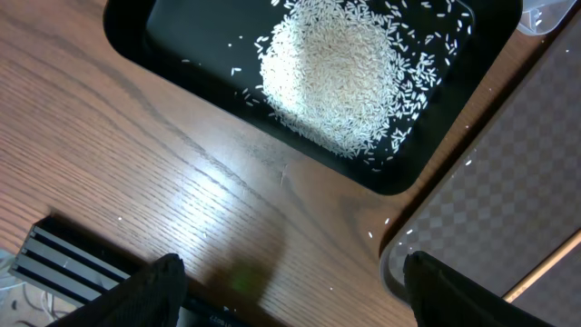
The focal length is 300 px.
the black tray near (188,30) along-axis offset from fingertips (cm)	20
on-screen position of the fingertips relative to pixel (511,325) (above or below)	above
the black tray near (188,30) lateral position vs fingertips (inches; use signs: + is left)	3
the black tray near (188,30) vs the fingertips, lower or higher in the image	higher
